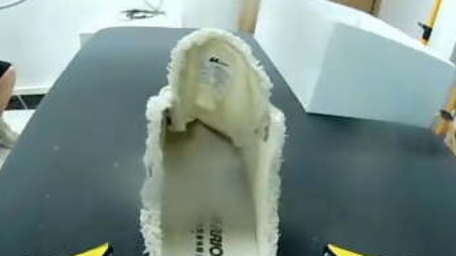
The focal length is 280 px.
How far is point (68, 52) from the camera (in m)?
1.426
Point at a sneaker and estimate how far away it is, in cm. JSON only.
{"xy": [208, 196], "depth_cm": 20.6}
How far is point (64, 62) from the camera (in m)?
1.459
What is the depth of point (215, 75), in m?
0.206
